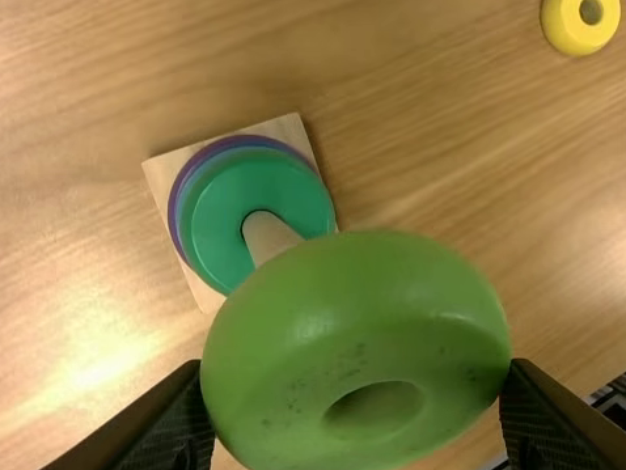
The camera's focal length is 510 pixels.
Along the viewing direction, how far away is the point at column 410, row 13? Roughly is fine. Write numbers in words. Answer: Two hundred ninety-two millimetres
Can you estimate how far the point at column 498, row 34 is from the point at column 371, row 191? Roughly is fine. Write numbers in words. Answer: One hundred twenty-six millimetres
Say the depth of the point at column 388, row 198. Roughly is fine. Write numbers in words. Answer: Three hundred four millimetres
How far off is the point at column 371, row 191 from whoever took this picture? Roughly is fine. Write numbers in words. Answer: Three hundred one millimetres
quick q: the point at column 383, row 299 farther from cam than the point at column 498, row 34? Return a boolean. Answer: False
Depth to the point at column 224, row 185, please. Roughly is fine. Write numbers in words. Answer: Two hundred four millimetres
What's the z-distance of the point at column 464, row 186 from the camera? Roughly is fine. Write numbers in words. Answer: Three hundred twelve millimetres
